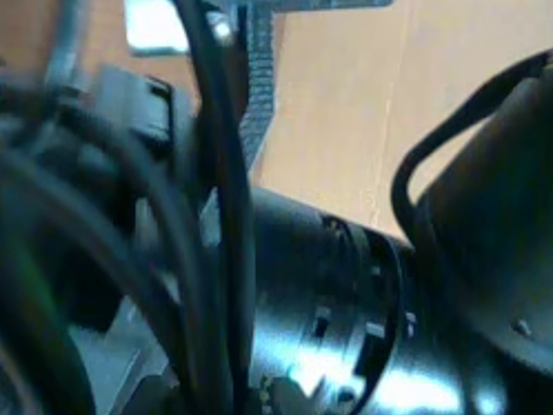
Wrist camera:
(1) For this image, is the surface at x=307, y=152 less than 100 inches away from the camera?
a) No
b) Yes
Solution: b
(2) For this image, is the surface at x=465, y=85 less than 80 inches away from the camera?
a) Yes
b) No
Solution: a
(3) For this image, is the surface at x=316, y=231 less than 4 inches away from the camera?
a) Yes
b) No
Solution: b
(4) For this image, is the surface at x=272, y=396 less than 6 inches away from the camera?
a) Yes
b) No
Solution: a
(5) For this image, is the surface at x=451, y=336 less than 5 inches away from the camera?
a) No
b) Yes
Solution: a
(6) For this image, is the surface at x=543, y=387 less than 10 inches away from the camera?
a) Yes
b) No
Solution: a
